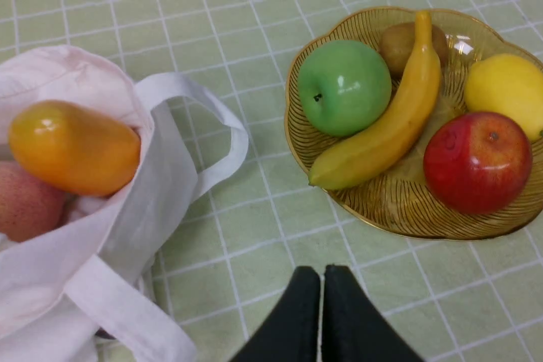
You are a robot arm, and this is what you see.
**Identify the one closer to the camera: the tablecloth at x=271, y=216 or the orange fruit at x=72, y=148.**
the orange fruit

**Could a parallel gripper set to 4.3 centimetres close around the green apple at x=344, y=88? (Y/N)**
N

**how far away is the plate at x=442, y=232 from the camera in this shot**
36.2 centimetres

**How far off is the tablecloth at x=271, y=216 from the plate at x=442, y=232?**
13.9 centimetres

